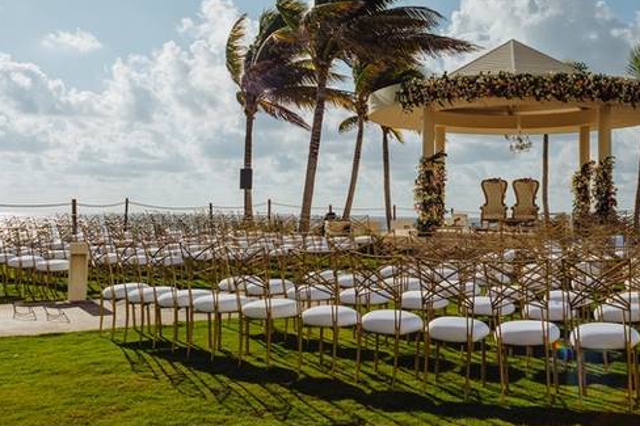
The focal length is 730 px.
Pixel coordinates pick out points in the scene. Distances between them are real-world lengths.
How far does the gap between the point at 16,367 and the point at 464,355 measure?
13.9 feet

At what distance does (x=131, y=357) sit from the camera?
7.15m

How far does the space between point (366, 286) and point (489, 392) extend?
1.50m

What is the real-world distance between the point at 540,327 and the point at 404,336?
299cm

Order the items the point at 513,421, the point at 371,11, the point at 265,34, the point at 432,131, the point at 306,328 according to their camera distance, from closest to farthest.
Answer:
the point at 513,421, the point at 306,328, the point at 432,131, the point at 371,11, the point at 265,34

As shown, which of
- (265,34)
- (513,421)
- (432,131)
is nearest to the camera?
(513,421)

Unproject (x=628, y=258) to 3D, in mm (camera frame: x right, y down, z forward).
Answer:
(2497, 360, 5972)

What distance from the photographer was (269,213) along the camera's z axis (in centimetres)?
2122

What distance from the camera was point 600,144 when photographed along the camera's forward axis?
53.6 ft

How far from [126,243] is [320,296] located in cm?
350

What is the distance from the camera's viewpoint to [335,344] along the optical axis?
608cm

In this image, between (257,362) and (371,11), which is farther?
(371,11)

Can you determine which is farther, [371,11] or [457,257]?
[371,11]

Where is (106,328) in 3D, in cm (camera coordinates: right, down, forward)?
(-253, 135, 875)

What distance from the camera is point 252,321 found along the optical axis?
30.4ft

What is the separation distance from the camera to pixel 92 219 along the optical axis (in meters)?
17.5

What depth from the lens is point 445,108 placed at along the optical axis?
1549cm

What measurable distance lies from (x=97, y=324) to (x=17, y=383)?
2.93 meters

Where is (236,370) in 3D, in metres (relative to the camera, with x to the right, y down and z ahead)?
(-0.75, 1.40, 6.67)

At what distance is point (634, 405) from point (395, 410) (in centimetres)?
172

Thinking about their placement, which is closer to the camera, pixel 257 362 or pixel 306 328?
pixel 257 362

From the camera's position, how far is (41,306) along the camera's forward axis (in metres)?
10.7

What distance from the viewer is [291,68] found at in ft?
73.3
